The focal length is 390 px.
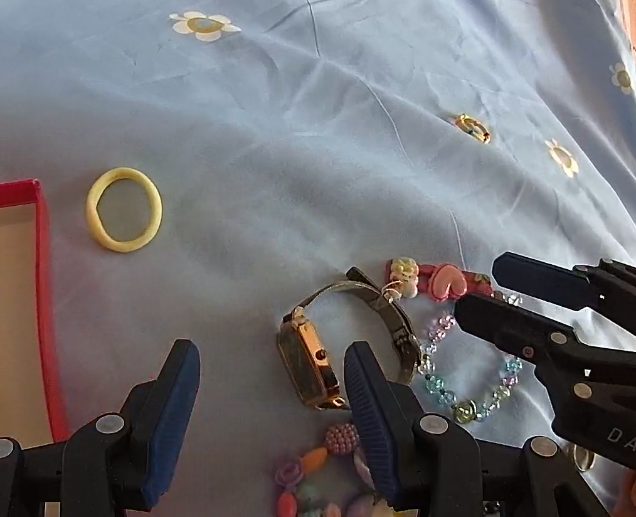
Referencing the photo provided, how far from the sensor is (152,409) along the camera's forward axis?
80mm

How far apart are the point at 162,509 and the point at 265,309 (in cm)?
9.3

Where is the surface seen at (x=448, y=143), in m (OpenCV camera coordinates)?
(0.086, -0.073, 0.235)

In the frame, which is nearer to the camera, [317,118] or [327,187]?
[327,187]

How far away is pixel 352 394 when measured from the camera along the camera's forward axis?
0.355 feet

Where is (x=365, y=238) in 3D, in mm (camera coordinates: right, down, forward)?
(24, -10, 189)

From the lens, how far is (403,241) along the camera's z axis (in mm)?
195

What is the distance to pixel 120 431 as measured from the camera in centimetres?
7.0

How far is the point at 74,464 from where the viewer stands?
5.7 cm

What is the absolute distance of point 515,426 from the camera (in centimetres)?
17.0

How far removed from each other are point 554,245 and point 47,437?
303mm

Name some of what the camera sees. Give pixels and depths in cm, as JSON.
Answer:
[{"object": "watch", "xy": [312, 361], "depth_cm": 13.7}, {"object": "bed", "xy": [290, 91], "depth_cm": 21.6}, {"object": "red box", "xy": [43, 318], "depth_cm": 11.0}]

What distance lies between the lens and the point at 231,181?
0.177m

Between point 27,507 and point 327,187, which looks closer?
point 27,507

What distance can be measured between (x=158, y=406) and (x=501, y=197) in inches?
9.18

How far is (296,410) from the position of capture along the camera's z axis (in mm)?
146

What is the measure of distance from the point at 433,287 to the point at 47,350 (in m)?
0.169

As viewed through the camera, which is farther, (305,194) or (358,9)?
(358,9)
